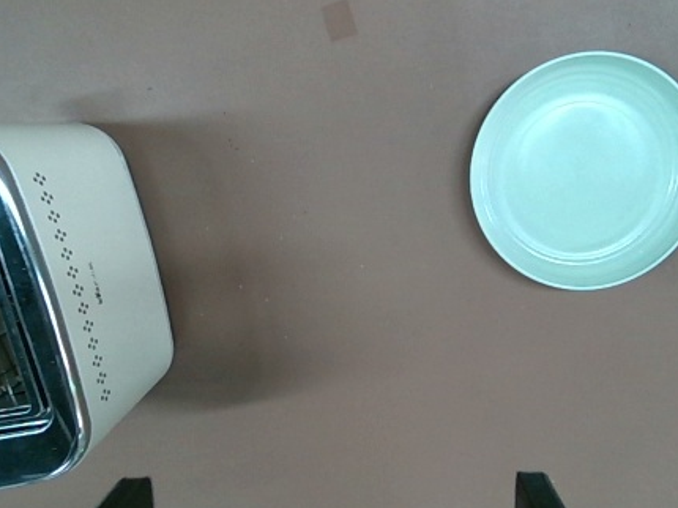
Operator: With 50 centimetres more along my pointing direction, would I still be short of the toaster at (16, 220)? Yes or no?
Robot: No.
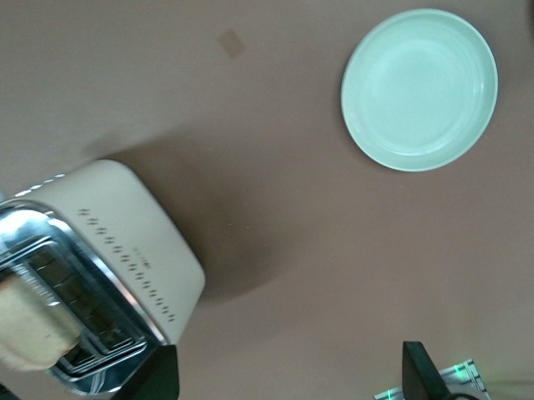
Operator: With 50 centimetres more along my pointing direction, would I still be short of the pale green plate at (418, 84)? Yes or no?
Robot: No.
